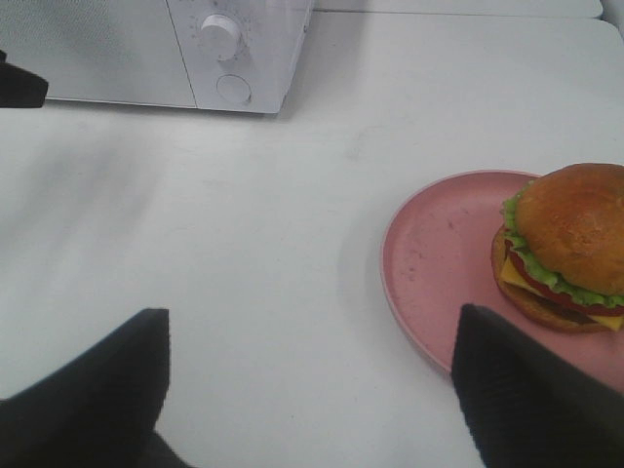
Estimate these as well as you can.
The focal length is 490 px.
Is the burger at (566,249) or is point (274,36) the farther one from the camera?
Comparing point (274,36) and the burger at (566,249), the more distant object is point (274,36).
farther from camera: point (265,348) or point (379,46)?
Looking at point (265,348) and point (379,46), the one further back is point (379,46).
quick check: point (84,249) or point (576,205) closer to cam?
Of point (84,249) and point (576,205), the shallower in depth is point (576,205).
